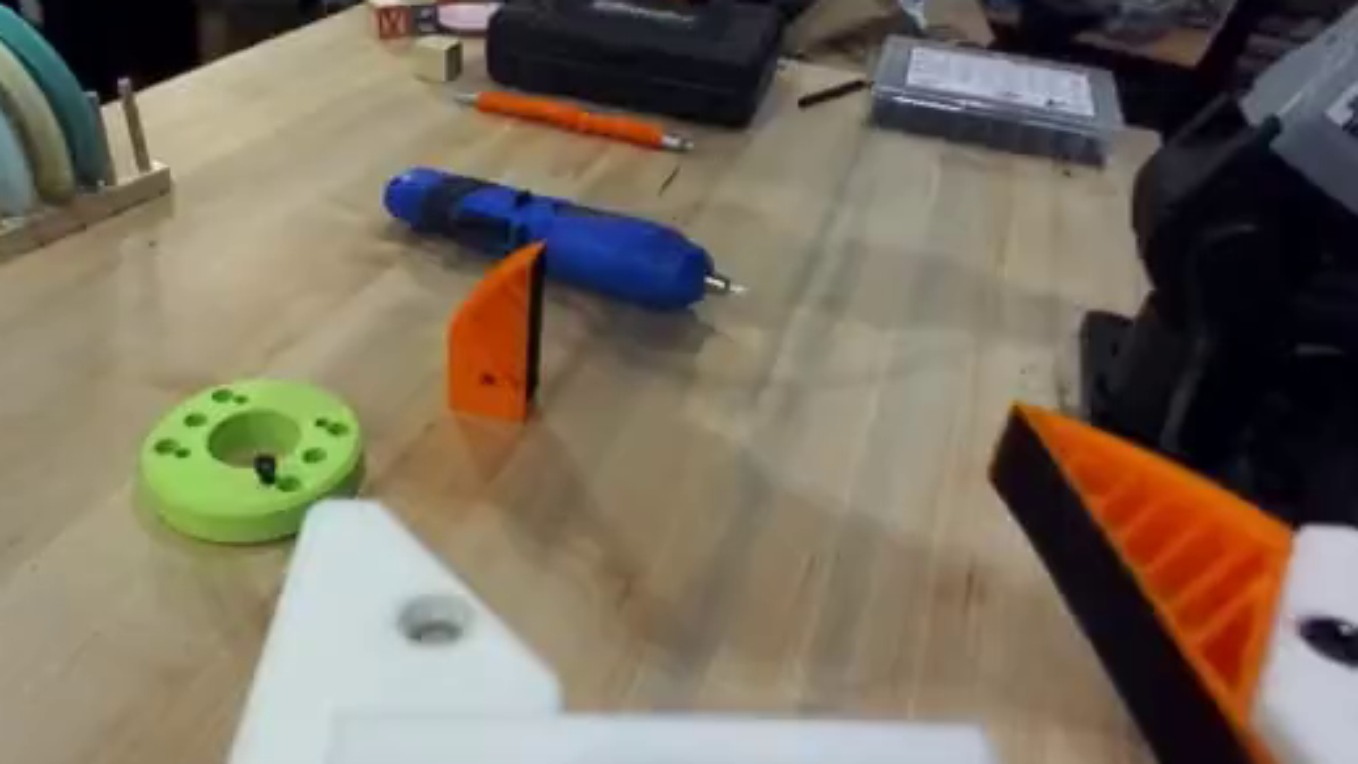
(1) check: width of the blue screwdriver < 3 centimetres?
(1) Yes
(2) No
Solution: (2) No
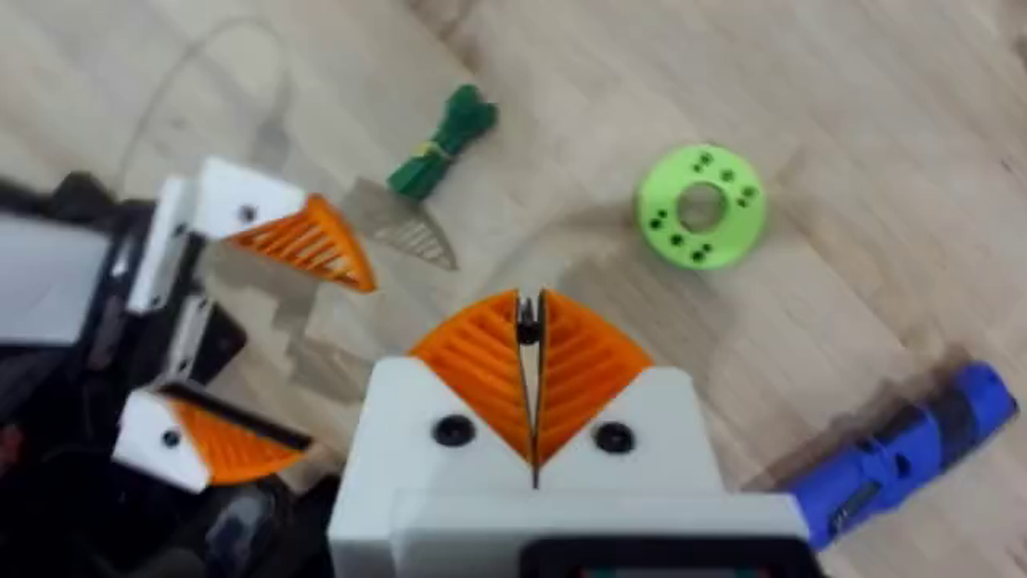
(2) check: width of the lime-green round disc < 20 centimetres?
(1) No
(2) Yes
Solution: (2) Yes
